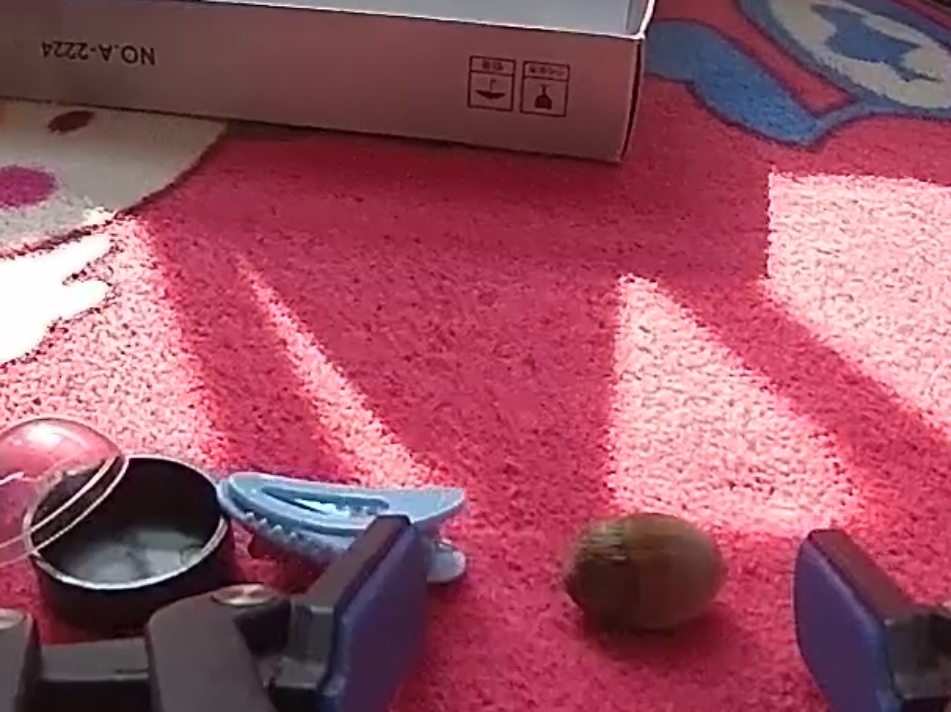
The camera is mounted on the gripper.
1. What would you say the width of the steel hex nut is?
not visible
